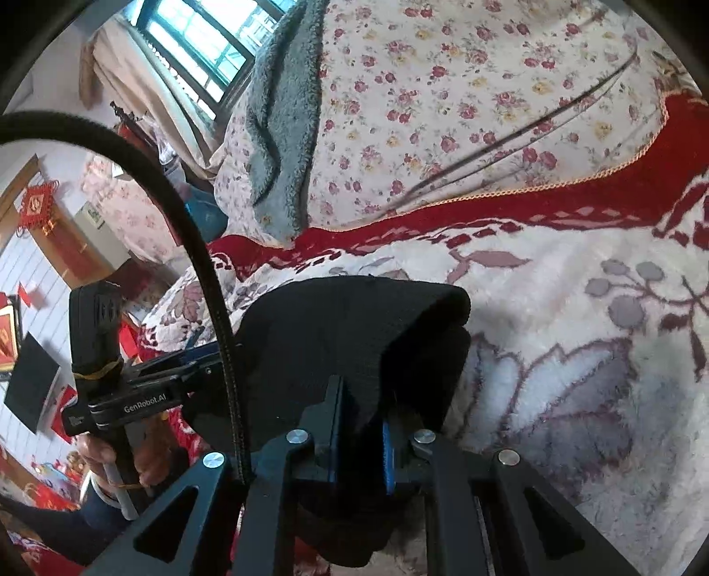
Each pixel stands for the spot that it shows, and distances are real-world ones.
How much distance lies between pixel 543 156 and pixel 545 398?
0.32m

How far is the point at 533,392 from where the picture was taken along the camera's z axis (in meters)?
0.11

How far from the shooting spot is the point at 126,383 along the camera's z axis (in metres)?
0.15

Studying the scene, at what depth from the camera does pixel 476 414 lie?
0.12m

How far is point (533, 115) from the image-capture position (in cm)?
22.2

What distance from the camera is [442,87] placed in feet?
0.99

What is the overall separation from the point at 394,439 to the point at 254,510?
47mm

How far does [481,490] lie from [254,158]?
32.73 inches

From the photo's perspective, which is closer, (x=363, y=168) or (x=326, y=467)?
(x=326, y=467)

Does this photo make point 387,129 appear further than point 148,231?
No

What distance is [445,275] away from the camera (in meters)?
0.22

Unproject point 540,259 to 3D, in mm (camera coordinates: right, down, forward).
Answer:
(141, -43, 174)

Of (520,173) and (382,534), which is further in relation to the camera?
(520,173)

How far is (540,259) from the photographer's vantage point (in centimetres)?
17.4

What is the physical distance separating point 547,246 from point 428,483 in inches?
8.23

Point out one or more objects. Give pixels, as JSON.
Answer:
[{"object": "window", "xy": [186, 44]}, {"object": "black pants", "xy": [355, 328]}]

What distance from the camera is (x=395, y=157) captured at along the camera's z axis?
15.45 inches

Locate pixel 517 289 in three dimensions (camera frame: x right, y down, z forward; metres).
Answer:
(0.111, -0.018, 0.166)
